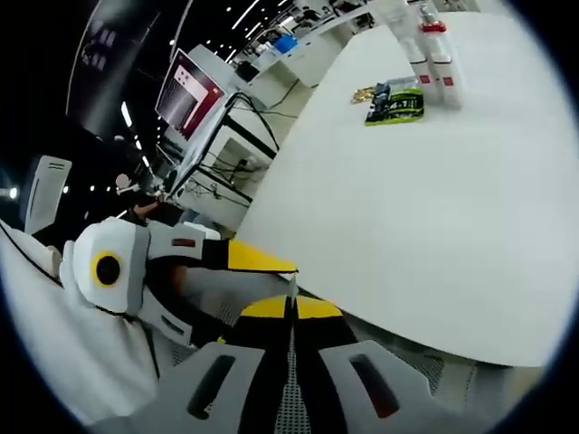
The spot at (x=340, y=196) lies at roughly 27.4 centimetres from the camera.
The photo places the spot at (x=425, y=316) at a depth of 12.8 centimetres.
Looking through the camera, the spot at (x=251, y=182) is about 221.9 centimetres away.
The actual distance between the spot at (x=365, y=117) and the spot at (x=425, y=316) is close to 33.2 centimetres.
